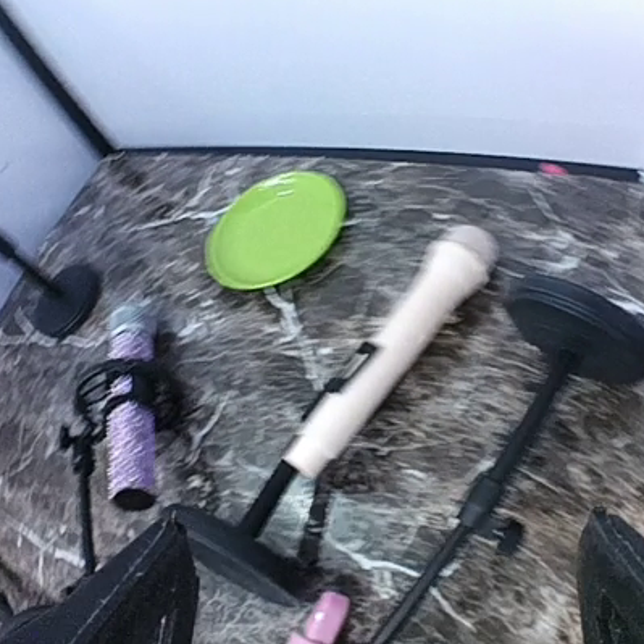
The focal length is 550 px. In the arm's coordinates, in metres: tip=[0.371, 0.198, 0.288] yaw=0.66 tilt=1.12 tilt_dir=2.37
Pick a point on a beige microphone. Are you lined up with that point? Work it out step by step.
Beige microphone: at (459, 260)
Going straight down, the gripper lands at: (510, 606)
Error right in the image: about -0.011 m
Error up in the image: about 0.249 m
Image right, in the arm's axes = (cos(yaw), sin(yaw)) = (cos(0.66), sin(0.66)) = (0.790, 0.613)
Image up, in the arm's axes = (-sin(yaw), cos(yaw)) = (-0.613, 0.790)
Move = error right * image right + error up * image up = -0.011 * (0.790, 0.613) + 0.249 * (-0.613, 0.790) = (-0.161, 0.190) m
Target = tip + move = (0.371, 0.198) + (-0.161, 0.190) = (0.210, 0.388) m
Distance to move = sqrt((-0.161)^2 + 0.190^2) = 0.249 m
Lined up (within 0.02 m)? 0.249 >= 0.02, so no
